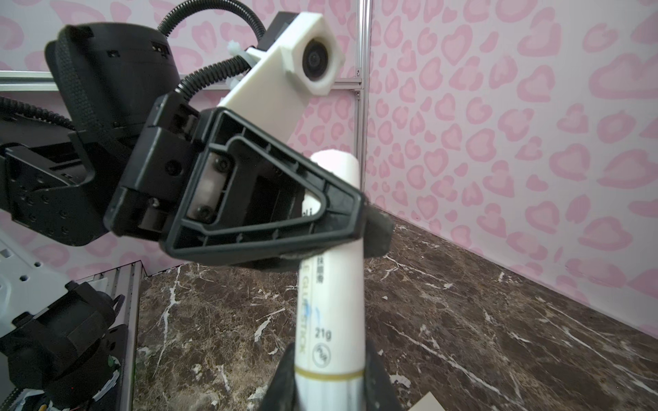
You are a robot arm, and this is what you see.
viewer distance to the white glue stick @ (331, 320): 3 in
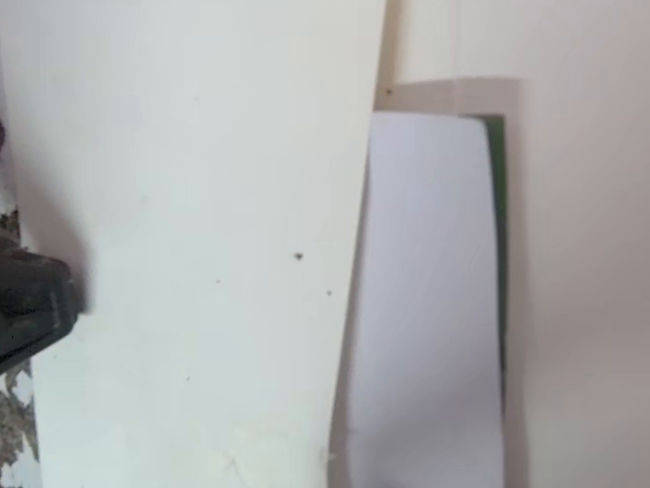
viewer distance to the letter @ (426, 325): 4 in
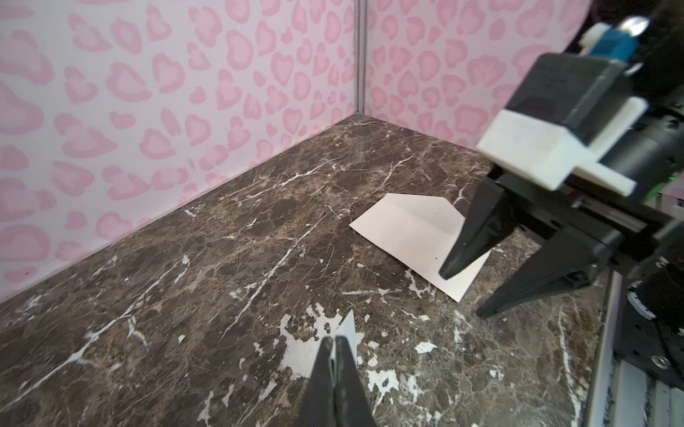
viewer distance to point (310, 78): 28 in
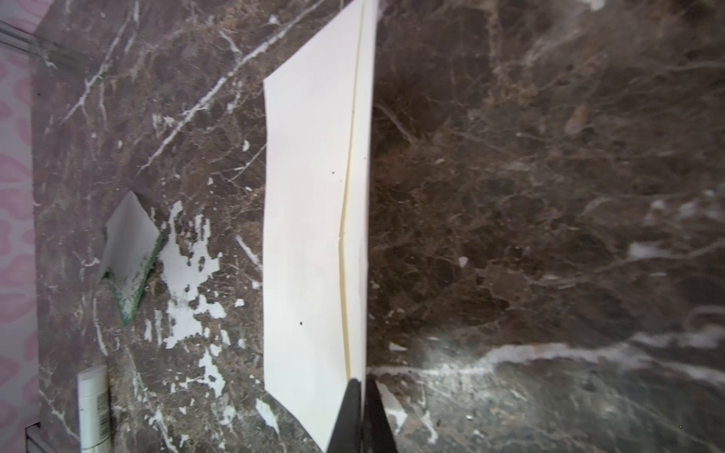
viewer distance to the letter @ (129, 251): 12 in
